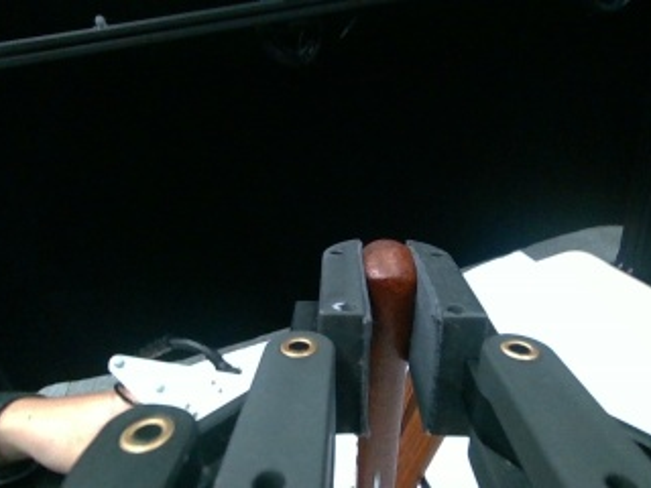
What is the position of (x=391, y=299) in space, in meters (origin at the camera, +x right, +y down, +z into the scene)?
(0.014, 0.012, 0.093)

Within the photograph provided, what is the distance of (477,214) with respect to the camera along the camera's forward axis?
125.5 centimetres

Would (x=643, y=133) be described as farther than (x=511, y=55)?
Yes

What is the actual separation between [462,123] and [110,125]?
2.657 ft

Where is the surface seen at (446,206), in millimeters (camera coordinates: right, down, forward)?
(334, -104, 1209)

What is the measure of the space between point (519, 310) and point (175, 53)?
0.775m

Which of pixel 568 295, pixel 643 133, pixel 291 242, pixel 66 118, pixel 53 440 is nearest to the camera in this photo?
pixel 53 440

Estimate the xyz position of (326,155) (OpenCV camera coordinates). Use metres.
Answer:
(0.003, -0.209, 1.046)

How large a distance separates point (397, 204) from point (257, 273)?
0.406 m

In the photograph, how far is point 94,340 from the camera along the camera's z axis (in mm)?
1103

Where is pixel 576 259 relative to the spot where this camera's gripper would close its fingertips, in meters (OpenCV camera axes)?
(0.320, 0.014, 0.459)

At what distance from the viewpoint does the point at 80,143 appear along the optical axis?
894 millimetres

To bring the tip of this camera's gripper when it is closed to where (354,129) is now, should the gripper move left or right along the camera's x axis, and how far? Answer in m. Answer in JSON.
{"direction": "right", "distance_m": 0.058}

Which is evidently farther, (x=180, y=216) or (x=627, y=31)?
(x=627, y=31)

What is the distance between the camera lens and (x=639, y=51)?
1.165 meters

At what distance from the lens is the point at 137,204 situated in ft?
3.212

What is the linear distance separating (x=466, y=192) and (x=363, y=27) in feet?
1.709

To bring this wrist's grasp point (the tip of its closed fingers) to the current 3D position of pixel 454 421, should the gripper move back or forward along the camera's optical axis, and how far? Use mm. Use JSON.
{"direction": "back", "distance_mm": 32}

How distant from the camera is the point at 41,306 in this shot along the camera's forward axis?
102.9 centimetres

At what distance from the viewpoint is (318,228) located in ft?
3.692

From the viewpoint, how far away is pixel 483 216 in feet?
4.150

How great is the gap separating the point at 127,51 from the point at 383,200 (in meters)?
0.655

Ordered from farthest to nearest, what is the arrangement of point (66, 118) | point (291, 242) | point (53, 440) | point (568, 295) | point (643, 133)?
point (643, 133), point (291, 242), point (66, 118), point (568, 295), point (53, 440)

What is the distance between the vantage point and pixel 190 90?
2.962 feet

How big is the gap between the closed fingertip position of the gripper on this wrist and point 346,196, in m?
1.005

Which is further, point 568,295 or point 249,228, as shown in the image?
point 249,228
